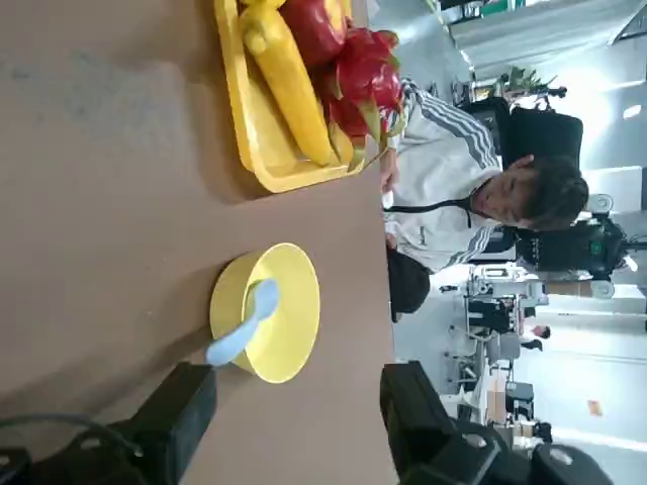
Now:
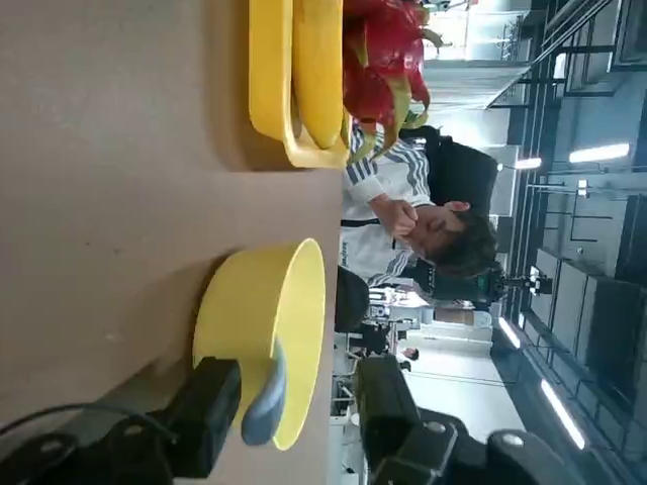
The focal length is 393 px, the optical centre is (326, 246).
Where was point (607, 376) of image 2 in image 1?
out of view
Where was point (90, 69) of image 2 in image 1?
[118, 182]
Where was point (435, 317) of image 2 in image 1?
[545, 291]
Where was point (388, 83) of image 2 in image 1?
[359, 108]
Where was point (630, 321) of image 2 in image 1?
out of view
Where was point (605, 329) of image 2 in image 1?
out of view
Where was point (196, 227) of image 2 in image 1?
[204, 246]
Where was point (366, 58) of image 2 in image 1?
[339, 92]
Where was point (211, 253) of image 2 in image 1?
[220, 260]
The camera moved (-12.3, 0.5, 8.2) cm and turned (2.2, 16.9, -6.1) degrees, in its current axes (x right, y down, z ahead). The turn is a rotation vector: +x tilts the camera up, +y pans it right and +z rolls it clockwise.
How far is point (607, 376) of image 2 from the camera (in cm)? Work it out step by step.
Same point in image 1: out of view, so can't triangulate
Estimated depth ≈ 481.9 cm
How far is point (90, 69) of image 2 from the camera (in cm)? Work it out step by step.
Same point in image 1: (118, 182)
Lens distortion: small
Without the rotation = (118, 182) rotated by (-2.2, -16.9, 6.1) degrees = (-51, 150)
Shift in x = -51 − 90 = -141 px
Pixels from centre = -51 − 326 = -377 px
Depth = (focal length × move right − pixels from centre × move ahead) / shift = (393 × (-12.3) − (-377) × 8.2) / (-141) = (-4833.9 − (-3091.4)) / (-141) = -1742.5 / (-141) = 12.4 cm
